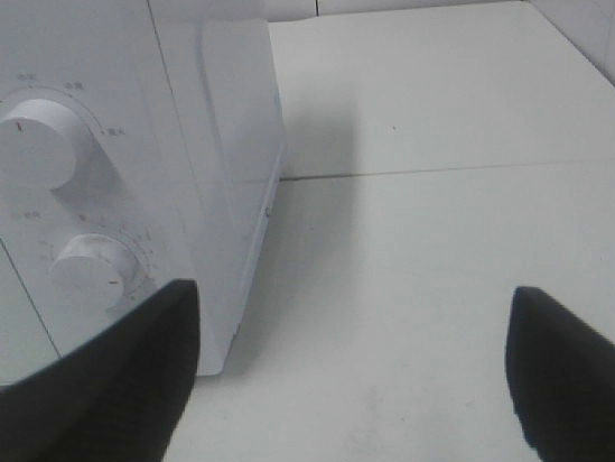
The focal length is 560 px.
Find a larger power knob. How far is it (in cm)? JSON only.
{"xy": [46, 141], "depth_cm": 23.9}
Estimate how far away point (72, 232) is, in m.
0.282
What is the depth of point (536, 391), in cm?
10.7
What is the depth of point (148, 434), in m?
0.086
